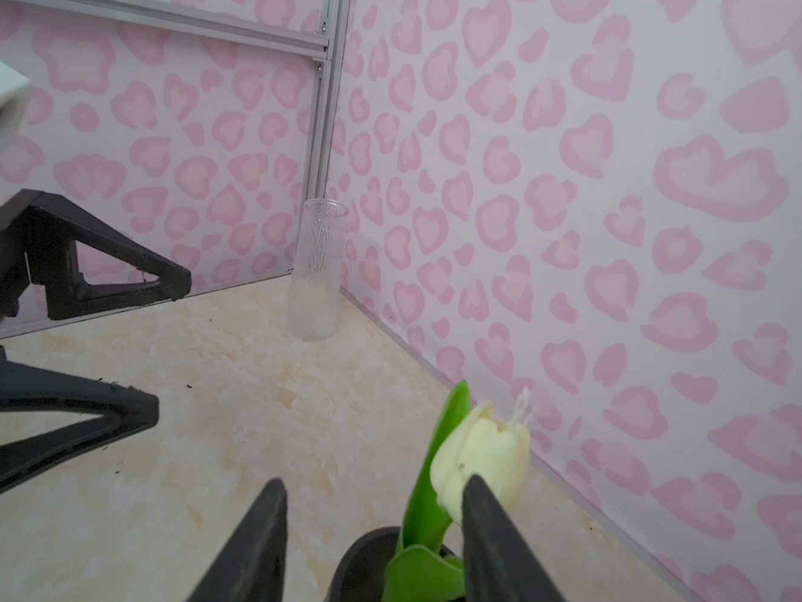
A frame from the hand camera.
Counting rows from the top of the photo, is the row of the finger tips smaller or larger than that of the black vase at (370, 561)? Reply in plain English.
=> The row number is smaller for the finger tips.
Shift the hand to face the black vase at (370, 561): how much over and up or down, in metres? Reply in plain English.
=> In the wrist camera view, aligning the jaws with the black vase at (370, 561) takes a move of 0.000 meters right and 0.118 meters down.
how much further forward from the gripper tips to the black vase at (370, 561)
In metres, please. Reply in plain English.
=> Looking down the gripper's axis, the fingertips are behind the black vase at (370, 561) by 0.053 meters.
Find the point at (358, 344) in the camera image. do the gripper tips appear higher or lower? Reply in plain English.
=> In the camera image, the gripper tips appear lower than the point at (358, 344).
